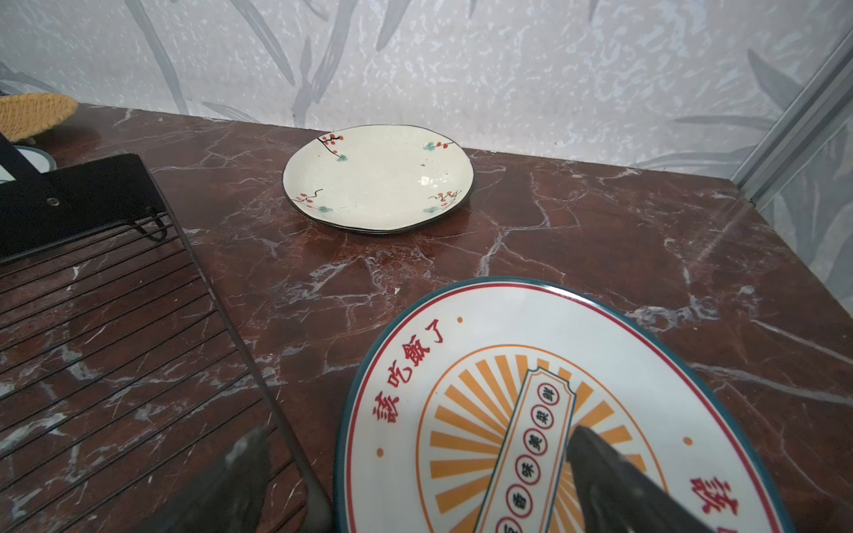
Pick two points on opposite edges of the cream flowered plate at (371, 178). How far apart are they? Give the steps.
Real size ≈ 19.1 cm
Edges: (283, 179), (472, 179)
Size in pixels = 472 - 283 = 189 px
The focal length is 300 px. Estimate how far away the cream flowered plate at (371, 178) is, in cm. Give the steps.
Depth = focal length × real size / size in pixels = 300 × 19.1 / 189 = 30.3 cm
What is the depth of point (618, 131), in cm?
38.1
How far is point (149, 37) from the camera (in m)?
0.43
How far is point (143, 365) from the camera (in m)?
0.19
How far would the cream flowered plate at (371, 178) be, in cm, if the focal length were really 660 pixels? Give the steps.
Depth = focal length × real size / size in pixels = 660 × 19.1 / 189 = 66.7 cm
